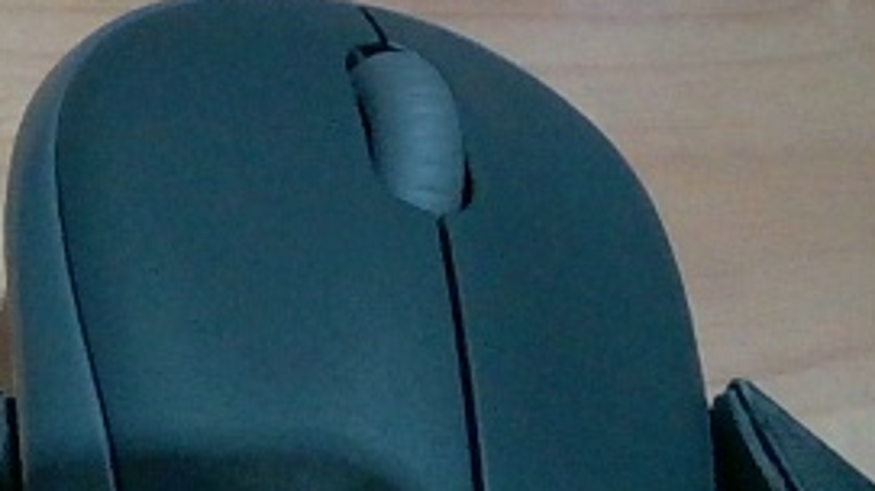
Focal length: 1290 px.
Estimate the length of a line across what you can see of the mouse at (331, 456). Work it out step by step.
Actual span ~ 4.9 cm
Edges: (16, 446), (707, 469)
Apparent span = sqrt((707 - 16)**2 + (469 - 446)**2) = 691 px
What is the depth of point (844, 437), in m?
0.183
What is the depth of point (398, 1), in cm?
20.6
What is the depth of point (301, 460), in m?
0.082
